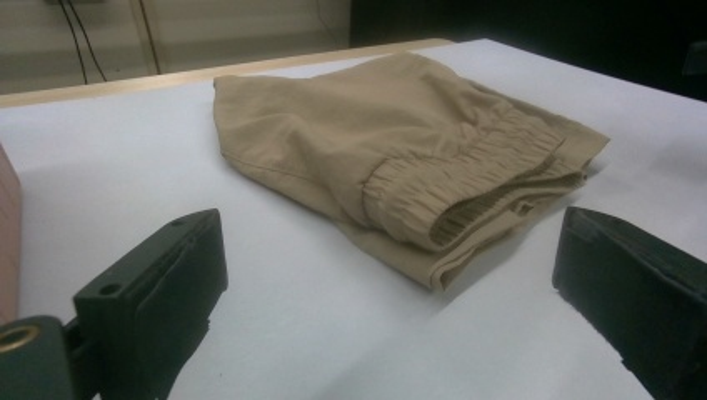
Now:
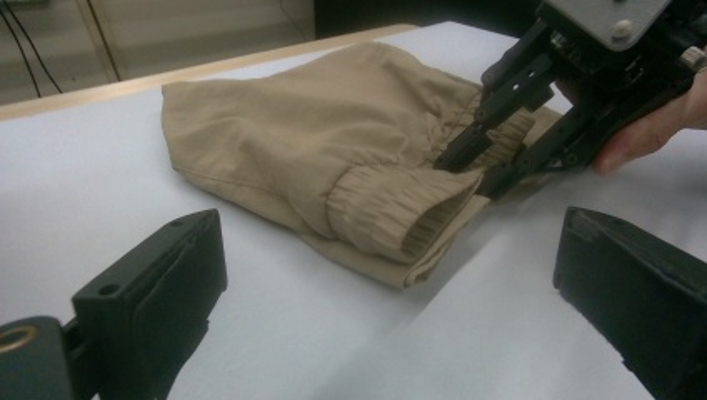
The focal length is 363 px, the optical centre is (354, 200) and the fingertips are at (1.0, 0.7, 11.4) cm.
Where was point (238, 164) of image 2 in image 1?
[284, 155]
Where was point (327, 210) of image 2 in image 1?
[363, 197]
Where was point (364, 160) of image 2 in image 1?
[400, 154]
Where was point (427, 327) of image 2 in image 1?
[447, 324]
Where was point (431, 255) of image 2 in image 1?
[458, 254]
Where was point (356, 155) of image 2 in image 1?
[392, 150]
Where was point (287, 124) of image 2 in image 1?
[329, 121]
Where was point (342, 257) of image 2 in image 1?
[375, 249]
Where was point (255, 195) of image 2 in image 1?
[299, 184]
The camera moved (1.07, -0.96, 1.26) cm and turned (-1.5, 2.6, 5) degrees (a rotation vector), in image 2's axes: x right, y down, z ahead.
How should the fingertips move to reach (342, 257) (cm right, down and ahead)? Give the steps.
In image 1: (375, 249)
Lens distortion: small
Without the rotation = (375, 249) rotated by (1.5, -2.6, -5) degrees = (362, 238)
Shift in x = 362 - 342 = 20 px
Pixels from centre = 362 - 354 = 8 px
Depth = (focal length · move right - pixels from centre · move ahead) / shift = (363 · 1.07 - 8 · 1.26) / 20 = (388.41 - 10.08) / 20 = 378.33 / 20 = 18.9 cm
Right of the camera = (x - centre x) · depth / focal length = (342 - 354) · 18.9 / 363 = -0.6 cm
Down from the camera = (y - centre y) · depth / focal length = (257 - 200) · 18.9 / 363 = 3.0 cm
From the fingertips = (right, down, depth) - fingertips = (-0.6, 3.0, 18.9) - (1.0, 0.7, 11.4) = (-1.6, 2.3, 7.5) cm
Between the fingers? no
